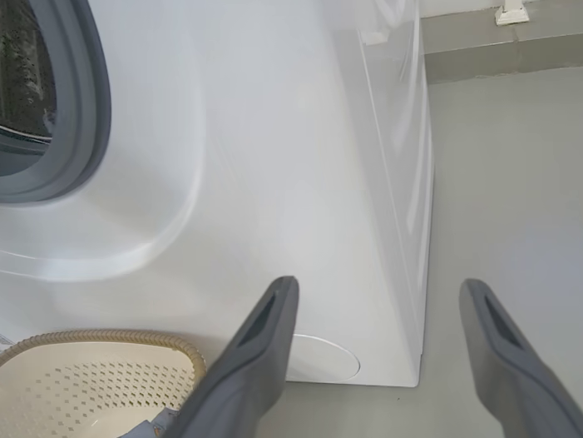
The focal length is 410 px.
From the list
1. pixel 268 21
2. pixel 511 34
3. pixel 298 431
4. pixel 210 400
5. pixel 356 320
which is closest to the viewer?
pixel 210 400

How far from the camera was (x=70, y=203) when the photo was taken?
1.161 feet

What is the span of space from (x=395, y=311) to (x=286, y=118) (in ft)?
0.608

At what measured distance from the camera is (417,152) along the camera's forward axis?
447mm

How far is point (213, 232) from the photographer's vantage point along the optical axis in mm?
299

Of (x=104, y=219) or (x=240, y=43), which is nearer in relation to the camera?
(x=240, y=43)

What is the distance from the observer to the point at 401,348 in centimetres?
36.0

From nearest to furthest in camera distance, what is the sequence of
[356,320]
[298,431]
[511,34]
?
[356,320]
[298,431]
[511,34]

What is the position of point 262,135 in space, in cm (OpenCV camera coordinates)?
(-1.5, -4.5, 22.7)

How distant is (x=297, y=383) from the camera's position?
1.605 feet

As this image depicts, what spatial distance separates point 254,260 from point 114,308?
0.633ft

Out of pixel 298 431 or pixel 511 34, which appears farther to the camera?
pixel 511 34

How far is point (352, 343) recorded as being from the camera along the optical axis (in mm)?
372

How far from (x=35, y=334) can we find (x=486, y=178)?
2.136 feet

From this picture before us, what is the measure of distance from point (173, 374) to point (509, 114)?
0.692 m

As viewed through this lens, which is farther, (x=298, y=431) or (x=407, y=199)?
(x=298, y=431)

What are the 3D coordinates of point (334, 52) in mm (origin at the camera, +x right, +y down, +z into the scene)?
(20, -77, 187)

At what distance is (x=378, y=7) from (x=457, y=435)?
39.0 cm

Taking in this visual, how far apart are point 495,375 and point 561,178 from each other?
619mm

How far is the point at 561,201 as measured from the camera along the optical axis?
531mm

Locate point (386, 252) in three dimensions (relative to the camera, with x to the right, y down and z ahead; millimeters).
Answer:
(67, 24, 280)

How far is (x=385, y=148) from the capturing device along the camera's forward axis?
0.875ft

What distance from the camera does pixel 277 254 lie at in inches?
11.78
